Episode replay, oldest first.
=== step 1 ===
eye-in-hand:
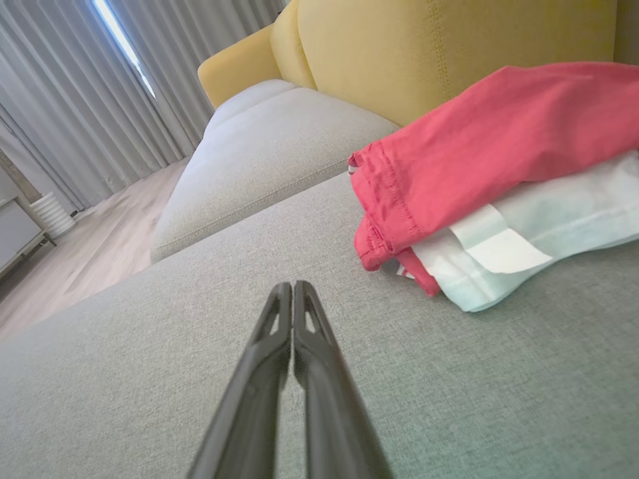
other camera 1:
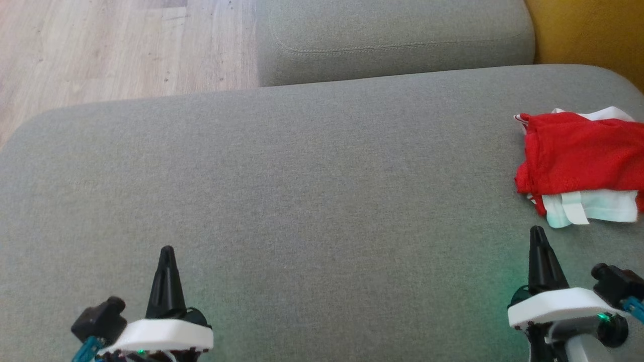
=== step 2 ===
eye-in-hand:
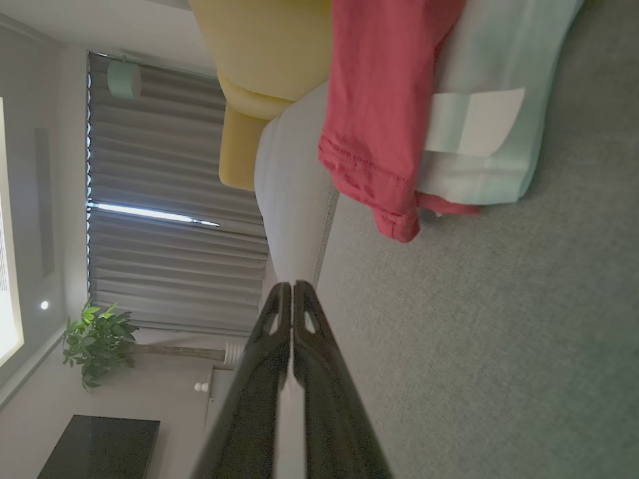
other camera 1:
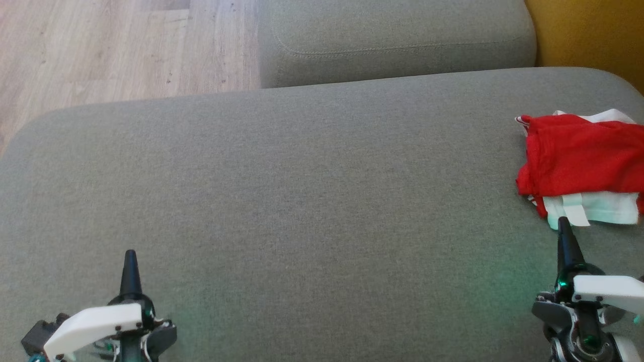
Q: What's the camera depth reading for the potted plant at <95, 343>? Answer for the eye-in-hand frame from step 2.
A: Looks like 282.9 centimetres.
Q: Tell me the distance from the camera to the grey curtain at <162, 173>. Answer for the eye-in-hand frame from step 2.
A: I'd say 343.8 centimetres.
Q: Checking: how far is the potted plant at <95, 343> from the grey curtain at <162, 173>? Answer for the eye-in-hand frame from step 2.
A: Looks like 185.1 centimetres.
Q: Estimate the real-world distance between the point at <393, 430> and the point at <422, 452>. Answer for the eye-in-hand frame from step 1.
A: Straight line: 1.5 centimetres.
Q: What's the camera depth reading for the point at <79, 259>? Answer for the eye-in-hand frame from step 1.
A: It's 197.0 centimetres away.
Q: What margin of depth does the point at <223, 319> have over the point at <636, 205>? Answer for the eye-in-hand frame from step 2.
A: Around 394.2 centimetres, I think.
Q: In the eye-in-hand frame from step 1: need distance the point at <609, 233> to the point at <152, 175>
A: Around 388.7 centimetres, point to point.
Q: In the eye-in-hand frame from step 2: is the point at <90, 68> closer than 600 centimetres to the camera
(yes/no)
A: yes
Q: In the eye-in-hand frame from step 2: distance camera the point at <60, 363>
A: Its depth is about 300.2 centimetres.
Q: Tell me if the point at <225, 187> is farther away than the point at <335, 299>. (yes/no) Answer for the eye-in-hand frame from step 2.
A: yes
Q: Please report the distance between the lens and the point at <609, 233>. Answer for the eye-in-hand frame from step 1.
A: It's about 17.7 centimetres away.
